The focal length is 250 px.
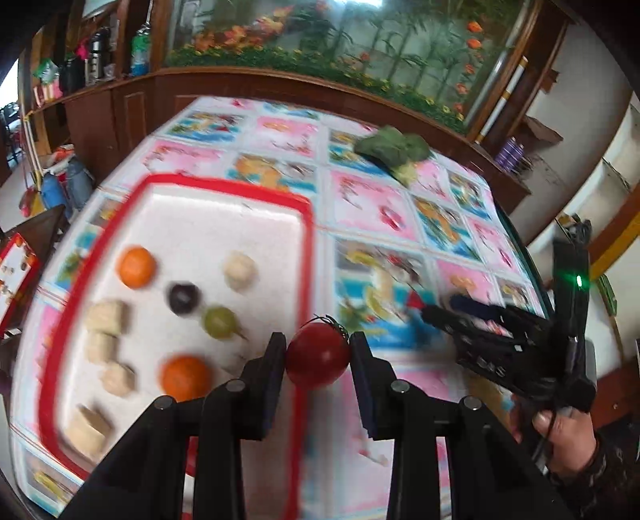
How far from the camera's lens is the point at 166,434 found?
5.0 centimetres

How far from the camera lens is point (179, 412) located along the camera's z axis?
0.213ft

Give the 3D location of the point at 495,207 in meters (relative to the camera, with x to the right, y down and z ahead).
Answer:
(0.482, -0.184, 0.516)

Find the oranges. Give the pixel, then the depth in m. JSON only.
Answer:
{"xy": [186, 378], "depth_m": 0.125}

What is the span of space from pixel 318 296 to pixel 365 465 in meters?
0.15

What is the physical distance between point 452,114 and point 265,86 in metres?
1.00

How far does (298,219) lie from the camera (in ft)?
0.87

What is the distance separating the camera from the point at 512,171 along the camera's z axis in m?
1.11

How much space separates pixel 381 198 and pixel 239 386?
1.102ft

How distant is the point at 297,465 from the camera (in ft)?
0.39

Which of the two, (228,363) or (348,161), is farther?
(348,161)

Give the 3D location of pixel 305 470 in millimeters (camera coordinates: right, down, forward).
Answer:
(-8, 140, 136)

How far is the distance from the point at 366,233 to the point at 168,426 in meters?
0.27

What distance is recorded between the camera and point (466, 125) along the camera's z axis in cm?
102.5

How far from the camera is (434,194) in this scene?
41.7cm

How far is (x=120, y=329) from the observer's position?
136mm

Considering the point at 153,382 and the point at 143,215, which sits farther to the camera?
the point at 143,215
